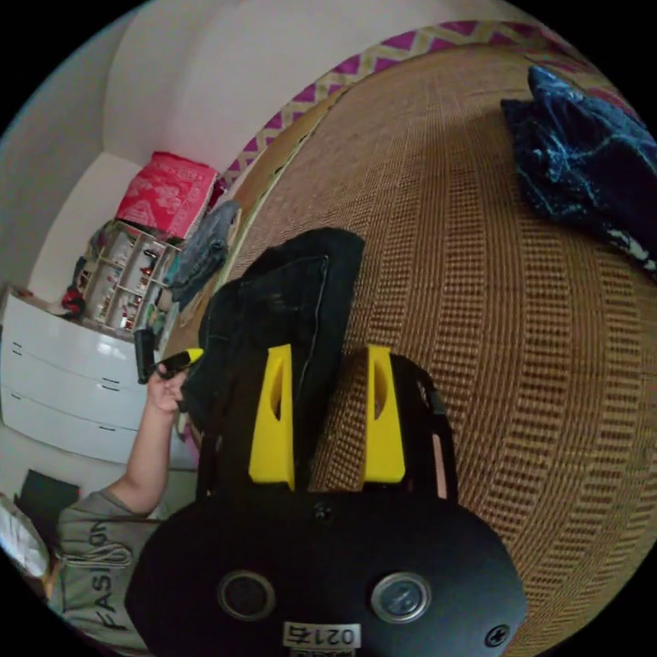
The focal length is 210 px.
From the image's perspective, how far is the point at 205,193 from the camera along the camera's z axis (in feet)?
8.043

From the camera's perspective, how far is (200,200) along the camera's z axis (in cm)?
244.4

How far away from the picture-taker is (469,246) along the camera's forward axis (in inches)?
8.06

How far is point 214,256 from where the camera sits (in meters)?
0.756

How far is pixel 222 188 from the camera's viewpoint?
2.648 metres

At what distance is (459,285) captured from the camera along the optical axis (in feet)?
0.655

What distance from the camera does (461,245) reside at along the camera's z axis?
212 mm

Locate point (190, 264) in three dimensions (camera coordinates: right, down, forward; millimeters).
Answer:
(-607, -292, 823)

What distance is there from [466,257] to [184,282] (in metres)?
1.002

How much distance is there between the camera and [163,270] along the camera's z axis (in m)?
2.762

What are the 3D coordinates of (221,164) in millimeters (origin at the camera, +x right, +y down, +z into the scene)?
(-1444, -2282, 2277)

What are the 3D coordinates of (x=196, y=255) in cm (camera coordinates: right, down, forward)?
(-56.7, -32.4, 80.7)

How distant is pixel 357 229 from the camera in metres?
0.341
